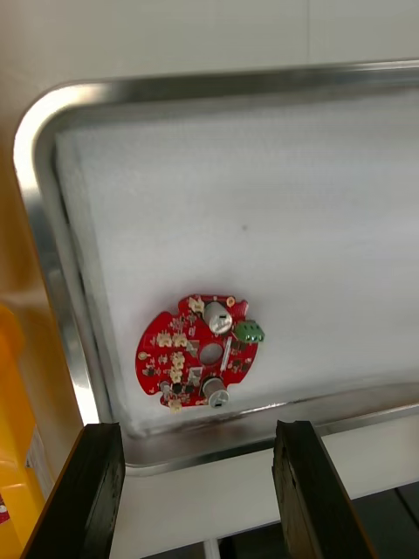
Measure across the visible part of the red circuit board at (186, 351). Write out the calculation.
Actual size ≈ 7.5 cm
Edge pixels: (135, 364), (238, 340)
Apparent size = √((238 − 135)² + (364 − 340)²) = 106 px
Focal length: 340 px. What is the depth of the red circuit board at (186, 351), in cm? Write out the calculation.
Depth = focal length × actual size ÷ apparent size = 340 × 7.5 ÷ 106 = 24.1 cm
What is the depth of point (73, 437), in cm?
26.1
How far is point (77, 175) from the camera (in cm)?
19.9
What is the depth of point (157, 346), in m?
0.230
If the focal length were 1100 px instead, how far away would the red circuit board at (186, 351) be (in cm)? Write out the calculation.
Depth = focal length × actual size ÷ apparent size = 1100 × 7.5 ÷ 106 = 77.8 cm
